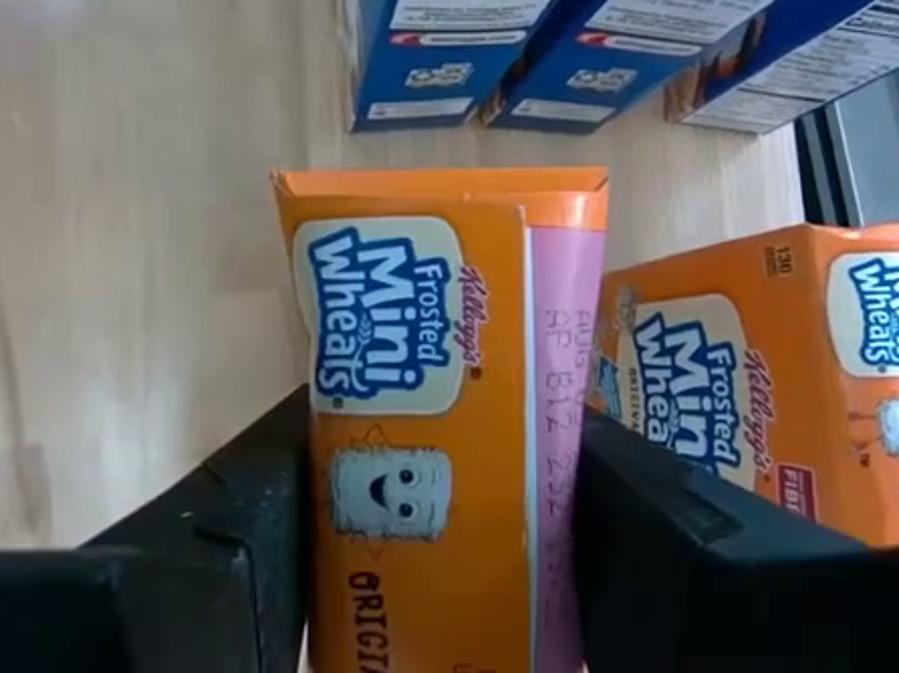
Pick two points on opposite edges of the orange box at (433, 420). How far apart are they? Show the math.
True size ≈ 3.1 cm
Edge pixels: (313, 420), (579, 420)
Apparent size = 579 - 313 = 266 px
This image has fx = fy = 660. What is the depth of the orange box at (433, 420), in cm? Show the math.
Distance = focal length · true size / apparent size = 660 · 3.1 / 266 = 7.7 cm
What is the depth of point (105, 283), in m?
0.26
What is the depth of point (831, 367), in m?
0.12
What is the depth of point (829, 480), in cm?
11.9
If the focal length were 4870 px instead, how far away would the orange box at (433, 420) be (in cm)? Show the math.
Distance = focal length · true size / apparent size = 4870 · 3.1 / 266 = 56.8 cm
